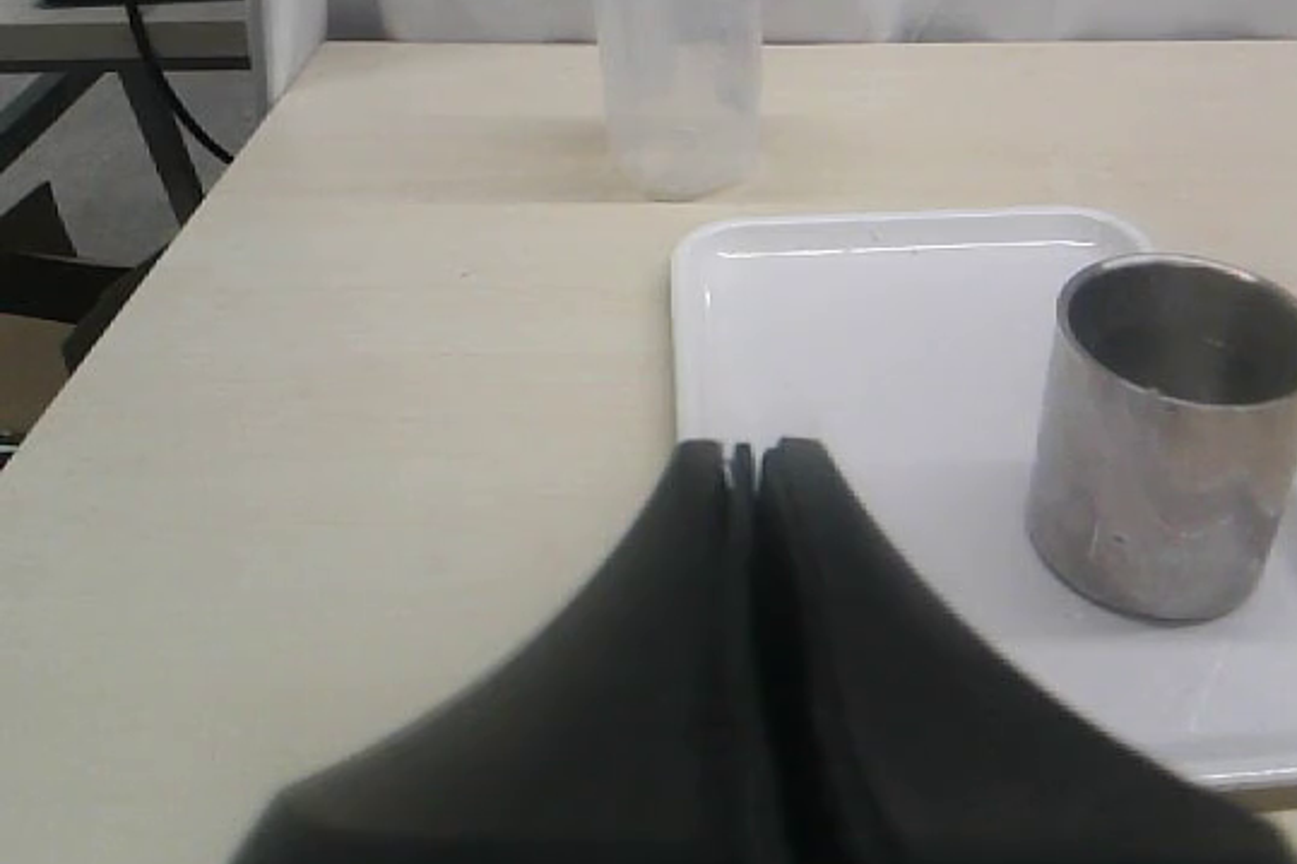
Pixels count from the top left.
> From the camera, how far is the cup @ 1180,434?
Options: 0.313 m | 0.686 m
0.313 m
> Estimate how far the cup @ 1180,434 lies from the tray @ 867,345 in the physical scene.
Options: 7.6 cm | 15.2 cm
15.2 cm
